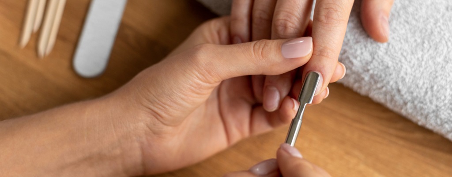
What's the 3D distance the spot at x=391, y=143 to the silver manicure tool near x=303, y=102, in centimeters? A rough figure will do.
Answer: The distance is about 11 cm.
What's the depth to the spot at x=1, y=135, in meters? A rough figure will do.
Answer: Looks like 0.37 m.
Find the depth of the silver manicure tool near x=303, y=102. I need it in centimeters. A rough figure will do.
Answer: The silver manicure tool near x=303, y=102 sits about 35 cm away.
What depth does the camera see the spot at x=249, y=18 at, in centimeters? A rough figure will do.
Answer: It's about 41 cm away.
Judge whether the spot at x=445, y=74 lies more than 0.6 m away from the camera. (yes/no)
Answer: No.
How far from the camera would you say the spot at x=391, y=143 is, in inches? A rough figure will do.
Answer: Depth: 17 in.
